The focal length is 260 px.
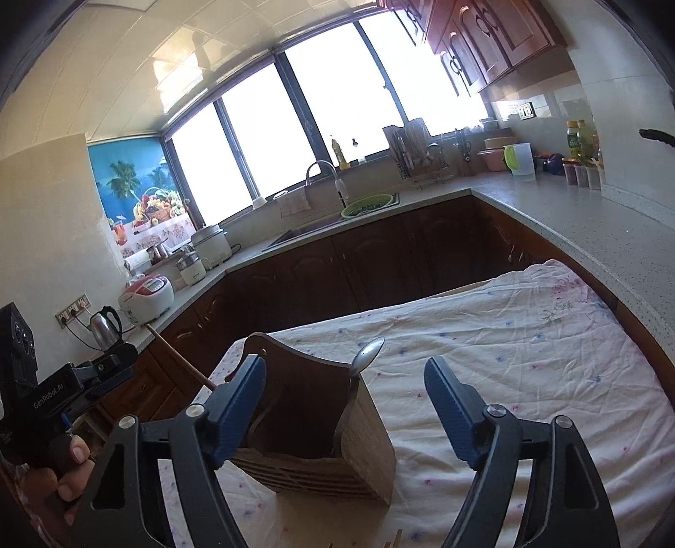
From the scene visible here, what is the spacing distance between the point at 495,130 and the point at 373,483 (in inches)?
74.79

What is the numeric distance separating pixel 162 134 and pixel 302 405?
2832mm

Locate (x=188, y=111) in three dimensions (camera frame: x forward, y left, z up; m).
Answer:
(1.636, 1.404, 1.629)

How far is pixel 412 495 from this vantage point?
186 mm

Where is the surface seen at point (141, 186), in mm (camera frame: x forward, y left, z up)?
(1557, 1672, 855)

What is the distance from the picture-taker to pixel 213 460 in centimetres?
5.7

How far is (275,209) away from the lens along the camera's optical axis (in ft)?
6.035

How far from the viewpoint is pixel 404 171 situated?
1360mm

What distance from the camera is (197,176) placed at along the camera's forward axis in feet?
6.515

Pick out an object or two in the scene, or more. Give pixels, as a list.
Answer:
- countertop [591,219]

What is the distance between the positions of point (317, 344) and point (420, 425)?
0.273 meters

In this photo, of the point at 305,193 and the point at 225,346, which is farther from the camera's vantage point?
the point at 305,193

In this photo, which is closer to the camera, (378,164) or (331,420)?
(331,420)

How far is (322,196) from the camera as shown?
1693 millimetres

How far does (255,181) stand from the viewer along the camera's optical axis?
1.953m

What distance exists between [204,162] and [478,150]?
2.197 meters

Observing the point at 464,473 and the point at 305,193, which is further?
the point at 305,193

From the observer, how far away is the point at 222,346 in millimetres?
1329
